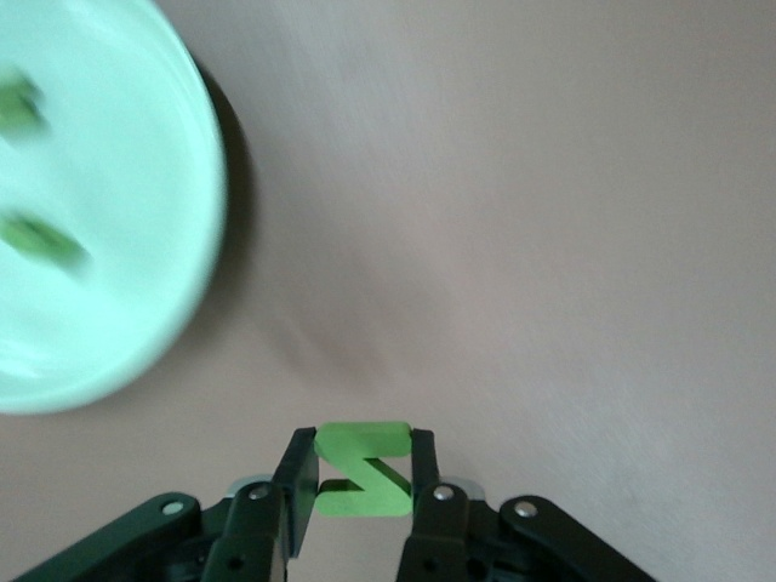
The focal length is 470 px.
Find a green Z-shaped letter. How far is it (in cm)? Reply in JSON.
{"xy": [376, 491], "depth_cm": 14.8}
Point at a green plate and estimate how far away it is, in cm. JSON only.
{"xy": [114, 182], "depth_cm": 21.9}
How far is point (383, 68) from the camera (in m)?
0.211
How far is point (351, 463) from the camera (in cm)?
14.7
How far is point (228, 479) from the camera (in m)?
0.231
